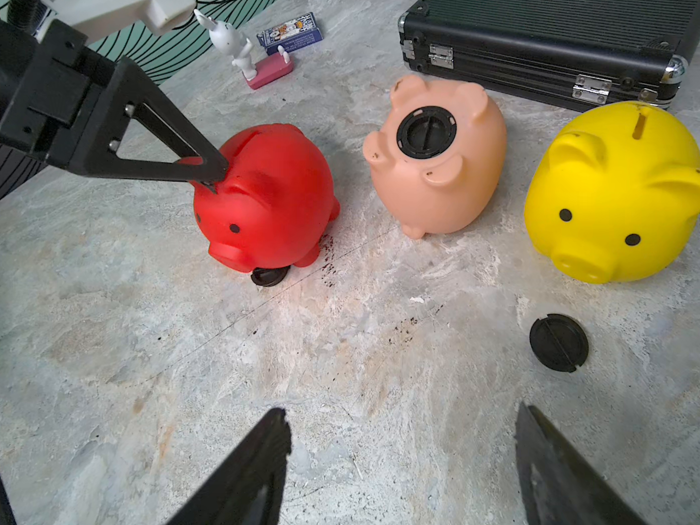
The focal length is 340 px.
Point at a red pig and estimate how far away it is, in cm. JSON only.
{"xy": [266, 216], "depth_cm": 25.5}
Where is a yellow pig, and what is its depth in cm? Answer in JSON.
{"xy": [623, 189], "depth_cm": 19.0}
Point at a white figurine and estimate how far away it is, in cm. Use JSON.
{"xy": [223, 33], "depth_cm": 44.8}
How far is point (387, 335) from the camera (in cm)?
26.7
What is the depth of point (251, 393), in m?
0.262
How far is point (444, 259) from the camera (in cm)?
29.4
